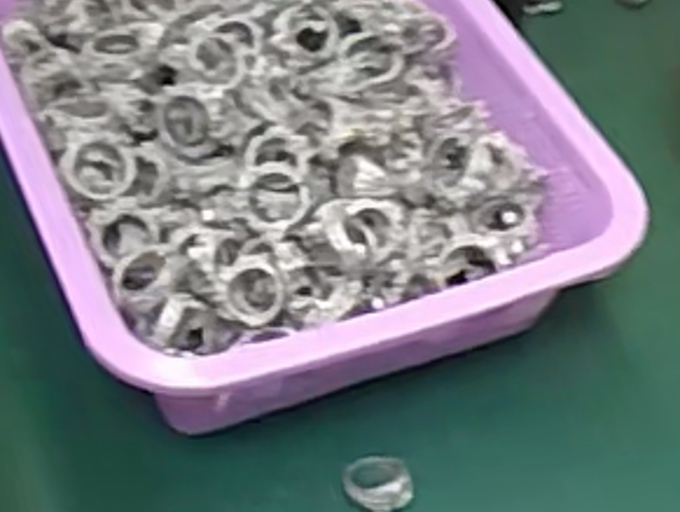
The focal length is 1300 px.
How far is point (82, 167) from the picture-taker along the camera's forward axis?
1.682ft

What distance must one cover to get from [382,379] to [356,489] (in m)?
0.053

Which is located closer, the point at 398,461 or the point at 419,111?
the point at 398,461

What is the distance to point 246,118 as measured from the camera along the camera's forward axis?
531mm

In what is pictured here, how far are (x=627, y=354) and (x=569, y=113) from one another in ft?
0.337

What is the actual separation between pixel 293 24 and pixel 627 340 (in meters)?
0.199

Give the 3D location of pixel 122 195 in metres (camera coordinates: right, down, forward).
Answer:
(-0.085, -0.024, 0.514)

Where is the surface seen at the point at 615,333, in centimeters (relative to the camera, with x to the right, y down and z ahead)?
(11.6, 3.2, 54.2)

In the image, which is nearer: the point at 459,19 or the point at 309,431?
the point at 309,431

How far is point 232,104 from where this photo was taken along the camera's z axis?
1.755 feet

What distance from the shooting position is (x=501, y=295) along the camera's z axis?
18.75 inches

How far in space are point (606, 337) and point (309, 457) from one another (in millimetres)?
135

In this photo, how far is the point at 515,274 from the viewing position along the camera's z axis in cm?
47.9

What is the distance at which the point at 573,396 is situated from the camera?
1.726 ft

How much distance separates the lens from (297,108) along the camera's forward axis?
535mm

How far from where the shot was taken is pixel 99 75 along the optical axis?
0.549 meters

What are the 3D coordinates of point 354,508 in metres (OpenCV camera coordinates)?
(0.005, 0.096, 0.496)

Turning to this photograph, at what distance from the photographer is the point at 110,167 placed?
515mm

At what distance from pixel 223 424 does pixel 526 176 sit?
0.160 meters

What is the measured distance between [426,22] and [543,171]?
95 mm
